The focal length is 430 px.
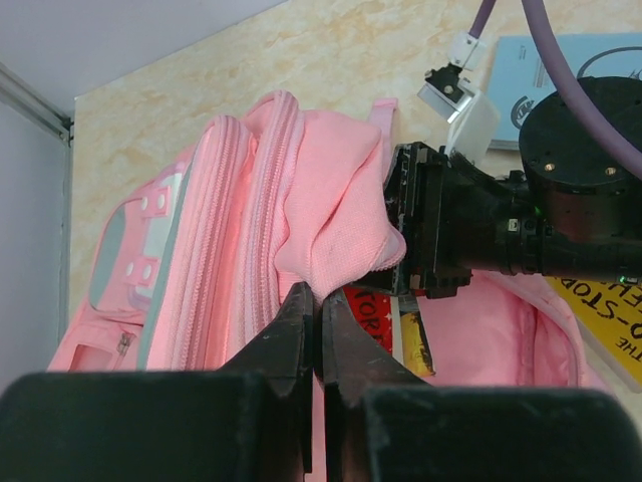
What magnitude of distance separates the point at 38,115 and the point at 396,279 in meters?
0.647

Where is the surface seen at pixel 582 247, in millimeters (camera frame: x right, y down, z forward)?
(135, 3, 224)

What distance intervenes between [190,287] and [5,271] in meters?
0.493

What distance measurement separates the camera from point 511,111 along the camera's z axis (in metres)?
0.415

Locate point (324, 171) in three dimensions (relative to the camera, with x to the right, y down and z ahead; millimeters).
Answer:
(1, -26, 161)

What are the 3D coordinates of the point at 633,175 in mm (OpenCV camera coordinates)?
(117, -25, 161)

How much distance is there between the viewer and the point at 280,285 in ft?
0.502

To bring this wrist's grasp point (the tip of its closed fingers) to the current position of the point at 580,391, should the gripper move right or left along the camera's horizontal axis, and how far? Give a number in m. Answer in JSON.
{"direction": "right", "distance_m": 0.021}

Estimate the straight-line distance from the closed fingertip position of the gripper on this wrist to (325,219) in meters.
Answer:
0.027

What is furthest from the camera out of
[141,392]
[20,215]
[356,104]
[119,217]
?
[20,215]

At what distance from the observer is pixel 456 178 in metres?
0.272

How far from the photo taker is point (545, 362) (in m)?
0.314

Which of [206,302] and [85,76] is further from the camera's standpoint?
[85,76]

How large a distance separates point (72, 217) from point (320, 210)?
1.750 ft

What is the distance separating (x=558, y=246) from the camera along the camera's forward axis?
0.756ft

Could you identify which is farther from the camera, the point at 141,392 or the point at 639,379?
the point at 639,379

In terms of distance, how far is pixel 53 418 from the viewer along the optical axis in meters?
0.032

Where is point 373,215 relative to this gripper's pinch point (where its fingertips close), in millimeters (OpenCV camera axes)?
(19, -28, 0)

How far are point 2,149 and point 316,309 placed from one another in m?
0.646

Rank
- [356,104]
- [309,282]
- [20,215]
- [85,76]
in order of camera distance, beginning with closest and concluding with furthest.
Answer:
1. [309,282]
2. [356,104]
3. [20,215]
4. [85,76]

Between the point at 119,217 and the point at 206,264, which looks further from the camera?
the point at 119,217

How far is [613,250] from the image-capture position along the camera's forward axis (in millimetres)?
216

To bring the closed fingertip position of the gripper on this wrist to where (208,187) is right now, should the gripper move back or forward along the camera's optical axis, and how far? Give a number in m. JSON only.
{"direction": "forward", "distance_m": 0.024}

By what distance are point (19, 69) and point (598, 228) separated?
73.2 centimetres

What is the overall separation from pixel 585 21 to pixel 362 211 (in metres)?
0.467

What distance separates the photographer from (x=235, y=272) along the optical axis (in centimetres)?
16.4

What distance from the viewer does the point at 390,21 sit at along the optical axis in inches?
21.25
